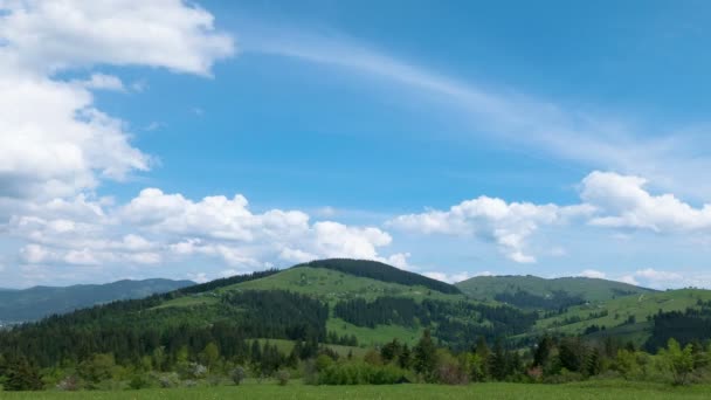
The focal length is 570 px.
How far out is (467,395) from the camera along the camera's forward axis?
181 feet

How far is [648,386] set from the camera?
78062mm

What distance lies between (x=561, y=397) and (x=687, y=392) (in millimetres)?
24885

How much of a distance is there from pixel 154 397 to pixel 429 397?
25933mm

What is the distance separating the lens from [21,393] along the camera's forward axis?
203 ft

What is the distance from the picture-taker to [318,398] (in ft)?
176

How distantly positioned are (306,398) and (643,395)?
35821mm

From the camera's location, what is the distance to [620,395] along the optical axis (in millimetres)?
58500

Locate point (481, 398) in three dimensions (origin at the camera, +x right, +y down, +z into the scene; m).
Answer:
(11.56, 18.23, 52.34)

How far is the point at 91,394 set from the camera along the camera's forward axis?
62156 millimetres

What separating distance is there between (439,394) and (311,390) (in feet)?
75.5

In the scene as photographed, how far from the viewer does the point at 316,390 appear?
74562 millimetres

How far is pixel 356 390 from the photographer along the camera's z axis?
77312 mm

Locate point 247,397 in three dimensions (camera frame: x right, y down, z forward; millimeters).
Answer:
(-10605, 19318, 55812)

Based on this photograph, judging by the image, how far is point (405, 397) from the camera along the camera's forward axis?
5584cm

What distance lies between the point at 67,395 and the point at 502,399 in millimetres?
42252

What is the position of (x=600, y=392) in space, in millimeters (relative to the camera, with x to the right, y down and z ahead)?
(27623, 21690, 64188)
